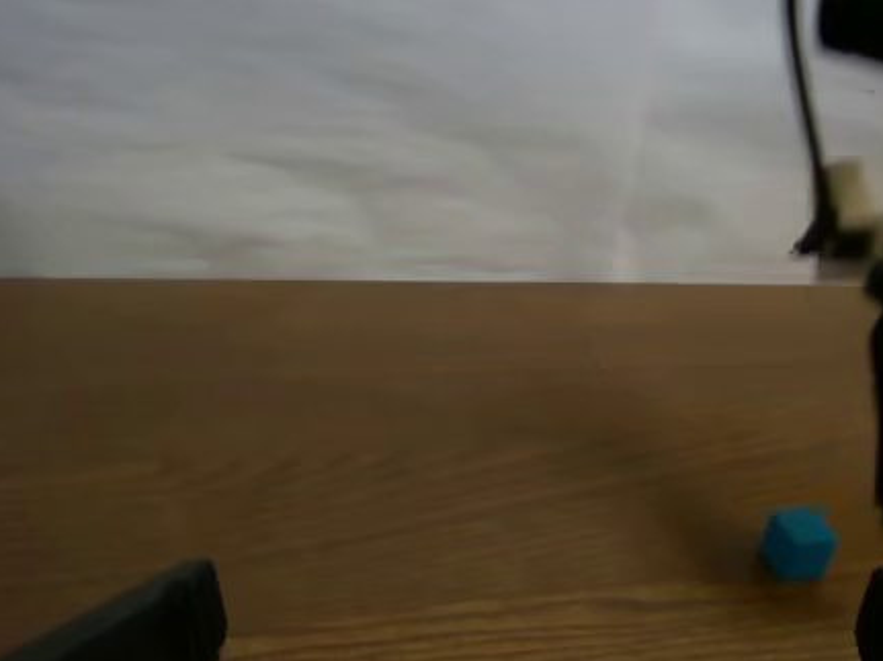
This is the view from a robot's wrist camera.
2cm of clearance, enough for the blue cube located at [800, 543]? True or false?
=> False.
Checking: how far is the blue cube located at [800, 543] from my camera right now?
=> About 13.3in from the camera.
